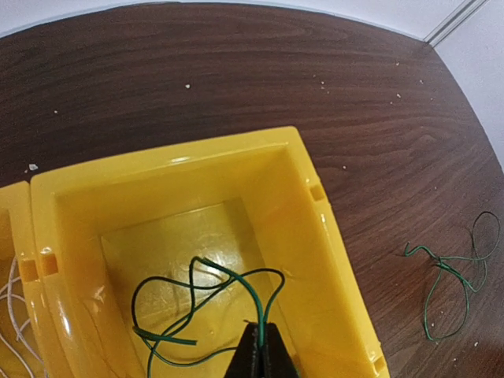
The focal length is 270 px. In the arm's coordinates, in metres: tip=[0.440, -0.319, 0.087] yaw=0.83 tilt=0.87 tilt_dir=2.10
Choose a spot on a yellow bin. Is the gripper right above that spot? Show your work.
Yellow bin: pixel (239, 201)
Where the gripper would land: (223, 320)
Offset right in the image ≈ 0.006 m
Offset up in the image ≈ 0.080 m
Image right, in the arm's axes = (cos(yaw), sin(yaw)) = (cos(0.83), sin(0.83)) = (0.675, 0.738)
Image up, in the arm's axes = (-sin(yaw), cos(yaw)) = (-0.738, 0.675)
Move = offset right * image right + offset up * image up = 0.006 * (0.675, 0.738) + 0.080 * (-0.738, 0.675) = (-0.055, 0.058) m
New position = tip + move = (0.440, -0.319) + (-0.055, 0.058) = (0.385, -0.261) m
Length of the move = sqrt((-0.055)^2 + 0.058^2) = 0.080 m
Lined up (within 0.02 m)? 0.080 >= 0.02, so no
